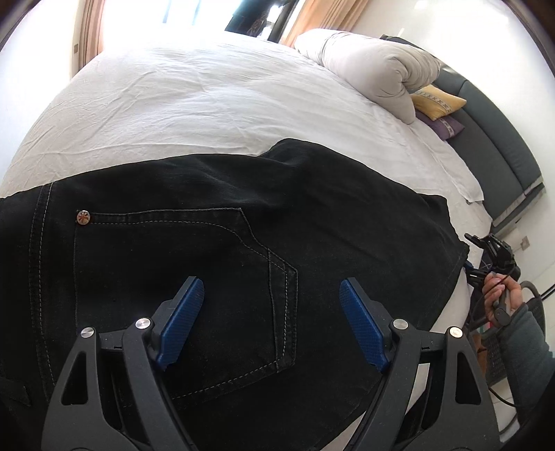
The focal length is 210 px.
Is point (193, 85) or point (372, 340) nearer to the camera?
point (372, 340)

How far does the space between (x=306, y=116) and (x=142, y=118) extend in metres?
0.349

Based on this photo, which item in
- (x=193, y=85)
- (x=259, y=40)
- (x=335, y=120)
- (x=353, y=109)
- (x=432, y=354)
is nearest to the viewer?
(x=432, y=354)

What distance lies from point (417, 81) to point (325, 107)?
0.880 m

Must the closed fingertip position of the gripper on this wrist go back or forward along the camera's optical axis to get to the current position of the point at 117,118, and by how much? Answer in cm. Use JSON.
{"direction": "forward", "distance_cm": 9.9}

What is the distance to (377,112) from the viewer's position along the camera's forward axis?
84.2 centimetres

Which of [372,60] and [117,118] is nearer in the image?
[117,118]

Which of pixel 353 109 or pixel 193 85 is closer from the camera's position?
pixel 193 85

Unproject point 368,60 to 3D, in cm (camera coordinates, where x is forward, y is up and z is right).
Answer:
(80.1, 85.6, 50.0)

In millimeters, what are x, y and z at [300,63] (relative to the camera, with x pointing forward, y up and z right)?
(890, 836, 147)

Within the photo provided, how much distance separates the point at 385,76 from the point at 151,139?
1118mm

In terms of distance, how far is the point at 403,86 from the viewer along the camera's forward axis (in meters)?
0.838

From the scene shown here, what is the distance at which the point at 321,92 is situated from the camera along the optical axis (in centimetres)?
64.4

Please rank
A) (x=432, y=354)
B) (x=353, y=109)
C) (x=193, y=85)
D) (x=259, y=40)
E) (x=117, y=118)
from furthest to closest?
(x=259, y=40) > (x=353, y=109) > (x=193, y=85) > (x=117, y=118) > (x=432, y=354)

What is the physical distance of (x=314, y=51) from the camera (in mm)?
1139

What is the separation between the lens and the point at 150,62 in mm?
368

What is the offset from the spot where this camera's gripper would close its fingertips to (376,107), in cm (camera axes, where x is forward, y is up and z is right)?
(77.0, 63.5, 53.8)

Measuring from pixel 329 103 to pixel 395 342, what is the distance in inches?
27.45

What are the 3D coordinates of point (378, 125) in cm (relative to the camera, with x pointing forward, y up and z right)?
(70.0, 38.3, 40.9)

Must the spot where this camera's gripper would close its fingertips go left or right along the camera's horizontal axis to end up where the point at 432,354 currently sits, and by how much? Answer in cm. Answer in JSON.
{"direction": "right", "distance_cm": 6.4}

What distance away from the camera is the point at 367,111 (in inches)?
29.75

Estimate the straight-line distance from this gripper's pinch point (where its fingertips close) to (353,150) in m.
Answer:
0.417

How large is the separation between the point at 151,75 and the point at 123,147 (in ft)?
0.912

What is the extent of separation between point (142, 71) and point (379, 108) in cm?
107.7

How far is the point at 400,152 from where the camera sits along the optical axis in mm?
619

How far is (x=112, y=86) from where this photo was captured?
0.269 metres

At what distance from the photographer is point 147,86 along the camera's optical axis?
30.0 cm
